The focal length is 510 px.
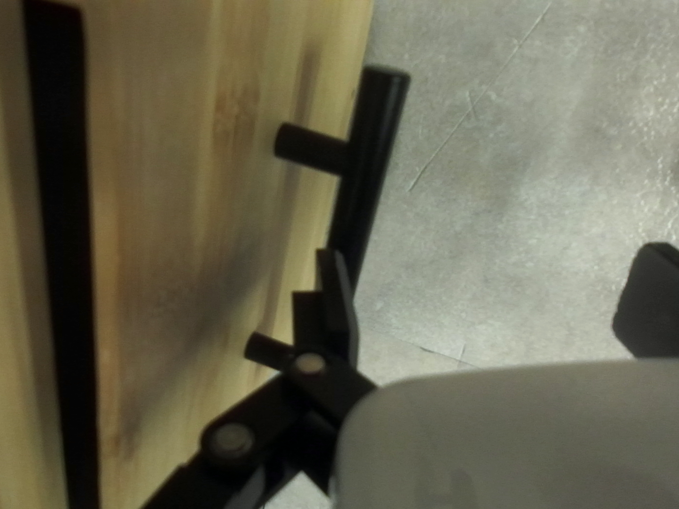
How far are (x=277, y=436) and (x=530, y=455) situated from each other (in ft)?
0.151

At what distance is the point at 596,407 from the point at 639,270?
3.51 inches

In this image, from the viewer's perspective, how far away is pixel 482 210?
0.732ft

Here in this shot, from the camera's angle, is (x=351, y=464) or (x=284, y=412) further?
(x=284, y=412)

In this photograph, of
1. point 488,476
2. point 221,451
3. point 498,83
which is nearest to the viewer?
point 488,476

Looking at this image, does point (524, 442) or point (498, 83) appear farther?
point (498, 83)

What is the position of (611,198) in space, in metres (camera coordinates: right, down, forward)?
(0.105, -0.022, 0.207)

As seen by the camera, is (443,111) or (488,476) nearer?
(488,476)

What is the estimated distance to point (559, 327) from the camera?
0.233 metres

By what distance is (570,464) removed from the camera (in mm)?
69

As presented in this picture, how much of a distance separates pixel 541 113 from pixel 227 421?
0.552 feet

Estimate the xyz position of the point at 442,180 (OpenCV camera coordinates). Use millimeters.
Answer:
(44, -32, 223)

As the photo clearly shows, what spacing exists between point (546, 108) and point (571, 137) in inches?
0.58

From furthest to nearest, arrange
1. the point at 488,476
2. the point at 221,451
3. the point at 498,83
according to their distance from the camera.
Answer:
the point at 498,83
the point at 221,451
the point at 488,476

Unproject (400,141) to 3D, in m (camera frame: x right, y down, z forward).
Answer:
(0.026, -0.049, 0.222)

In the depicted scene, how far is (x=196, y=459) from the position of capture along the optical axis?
0.094 meters

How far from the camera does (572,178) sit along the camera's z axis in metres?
0.208

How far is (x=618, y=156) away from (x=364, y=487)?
180 mm

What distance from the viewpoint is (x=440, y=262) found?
0.238 metres

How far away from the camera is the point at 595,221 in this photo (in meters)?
0.212

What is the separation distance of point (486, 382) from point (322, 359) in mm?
37

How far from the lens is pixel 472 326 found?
246mm

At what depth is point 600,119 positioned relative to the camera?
0.648 ft
